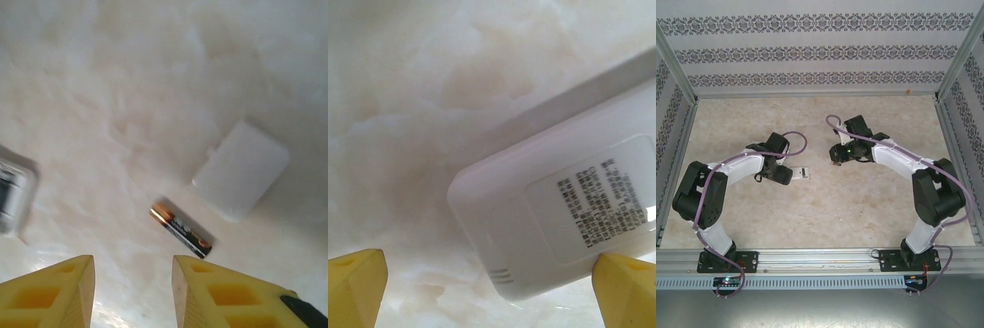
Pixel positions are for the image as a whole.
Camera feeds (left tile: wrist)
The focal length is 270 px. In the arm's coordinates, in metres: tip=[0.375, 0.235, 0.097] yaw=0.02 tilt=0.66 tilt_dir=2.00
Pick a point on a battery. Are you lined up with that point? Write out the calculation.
Battery: at (182, 229)
Going straight down, the gripper lands at: (171, 240)
Gap right in the image ≈ 0.008 m
Gap up in the image ≈ 0.008 m
Image right, in the arm's axes = (cos(yaw), sin(yaw)) = (cos(0.02), sin(0.02)) = (1.000, 0.020)
Image up, in the arm's axes = (-sin(yaw), cos(yaw)) = (-0.020, 1.000)
Move = gap right × image right + gap up × image up = 0.008 × (1.000, 0.020) + 0.008 × (-0.020, 1.000) = (0.008, 0.008) m
Target = tip + move = (0.375, 0.235) + (0.008, 0.008) = (0.383, 0.243) m
Length of the move = √(0.008² + 0.008²) = 0.011 m
Lined up (within 0.02 m)? 0.011 < 0.02, so yes
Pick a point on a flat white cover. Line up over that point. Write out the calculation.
Flat white cover: at (242, 169)
Going straight down, the gripper lands at: (171, 240)
Gap right in the image ≈ 0.045 m
Gap up in the image ≈ 0.043 m
Image right, in the arm's axes = (cos(yaw), sin(yaw)) = (cos(0.02), sin(0.02)) = (1.000, 0.020)
Image up, in the arm's axes = (-sin(yaw), cos(yaw)) = (-0.020, 1.000)
Move = gap right × image right + gap up × image up = 0.045 × (1.000, 0.020) + 0.043 × (-0.020, 1.000) = (0.044, 0.044) m
Target = tip + move = (0.375, 0.235) + (0.044, 0.044) = (0.419, 0.279) m
Length of the move = √(0.044² + 0.044²) = 0.062 m
Lined up already (within 0.02 m)? 0.062 ≥ 0.02, so no
